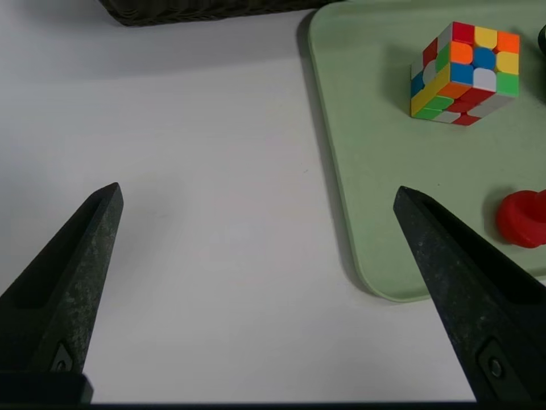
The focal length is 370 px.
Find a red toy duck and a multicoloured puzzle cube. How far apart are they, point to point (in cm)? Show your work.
Red toy duck: pixel (531, 212), depth ≈ 28.3 cm
Multicoloured puzzle cube: pixel (465, 69), depth ≈ 27.4 cm
Offset across the image ≈ 12.3 cm
Depth offset = 28.3 - 27.4 = 0.9 cm
Distance = sqrt(offset across the image^2 + depth offset^2) = sqrt(12.3^2 + 0.9^2) = 12.3 cm
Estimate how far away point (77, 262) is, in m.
0.086
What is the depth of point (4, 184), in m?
0.286
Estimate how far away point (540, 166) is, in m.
0.323
